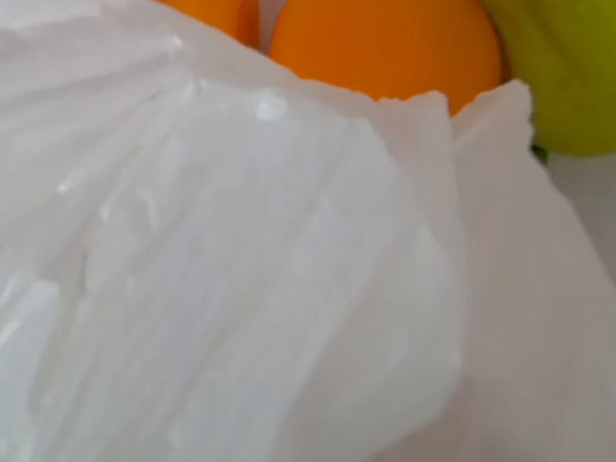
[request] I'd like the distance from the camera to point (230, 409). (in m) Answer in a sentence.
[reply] Looking through the camera, point (230, 409) is about 0.086 meters away.
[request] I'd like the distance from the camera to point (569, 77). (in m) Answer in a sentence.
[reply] Looking through the camera, point (569, 77) is about 0.176 meters away.
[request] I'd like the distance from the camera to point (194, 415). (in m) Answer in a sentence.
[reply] Looking through the camera, point (194, 415) is about 0.086 meters away.
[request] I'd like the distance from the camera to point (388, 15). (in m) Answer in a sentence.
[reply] Looking through the camera, point (388, 15) is about 0.177 meters away.
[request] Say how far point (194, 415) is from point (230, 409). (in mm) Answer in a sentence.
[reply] The distance from point (194, 415) to point (230, 409) is 5 millimeters.
